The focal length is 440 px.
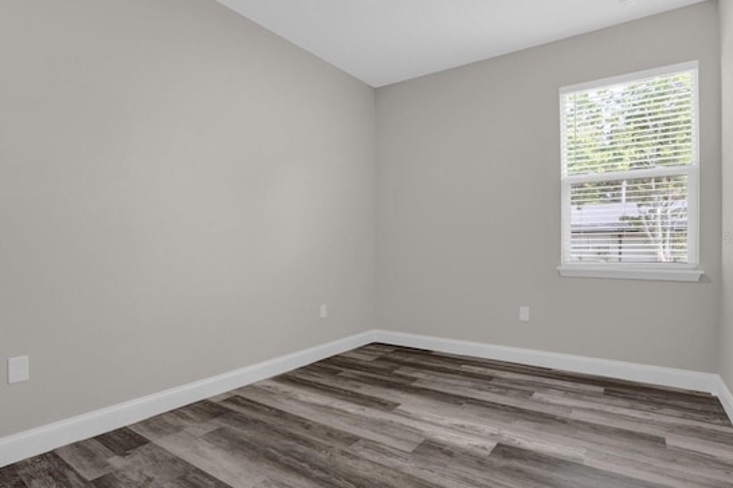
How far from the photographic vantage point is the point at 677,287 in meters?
3.24

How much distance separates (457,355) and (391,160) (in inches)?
80.5

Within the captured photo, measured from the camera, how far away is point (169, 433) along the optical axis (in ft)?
7.74

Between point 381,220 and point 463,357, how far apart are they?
5.20 feet

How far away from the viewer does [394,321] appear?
15.1 feet

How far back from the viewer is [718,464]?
2.12 meters

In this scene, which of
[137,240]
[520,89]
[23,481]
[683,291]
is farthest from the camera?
[520,89]

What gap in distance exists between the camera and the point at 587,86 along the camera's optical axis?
3572mm

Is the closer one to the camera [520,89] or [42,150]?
[42,150]

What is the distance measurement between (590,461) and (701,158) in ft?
7.42

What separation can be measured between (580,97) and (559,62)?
13.4 inches

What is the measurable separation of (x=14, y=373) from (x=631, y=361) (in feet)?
12.8

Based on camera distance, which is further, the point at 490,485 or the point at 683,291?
the point at 683,291

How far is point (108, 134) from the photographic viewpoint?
238cm

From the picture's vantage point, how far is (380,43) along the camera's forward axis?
3.69 m

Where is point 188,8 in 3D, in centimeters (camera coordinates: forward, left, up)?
(280, 116, 154)

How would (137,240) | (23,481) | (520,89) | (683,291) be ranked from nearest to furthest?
1. (23,481)
2. (137,240)
3. (683,291)
4. (520,89)

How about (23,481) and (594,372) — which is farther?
(594,372)

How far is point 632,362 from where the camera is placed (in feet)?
11.2

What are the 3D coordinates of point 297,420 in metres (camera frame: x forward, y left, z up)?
(2.58, 0.41, -1.03)

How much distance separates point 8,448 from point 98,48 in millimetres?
2055

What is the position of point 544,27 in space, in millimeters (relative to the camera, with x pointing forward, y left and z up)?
(3462, -1364, 1672)

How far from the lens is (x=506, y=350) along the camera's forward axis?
3.93 metres
